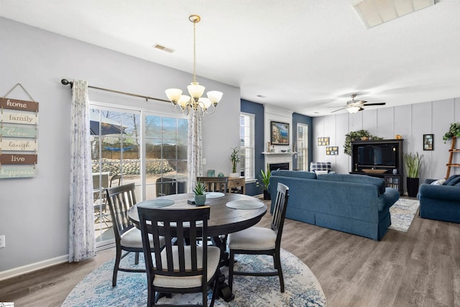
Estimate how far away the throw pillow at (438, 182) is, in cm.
489.8
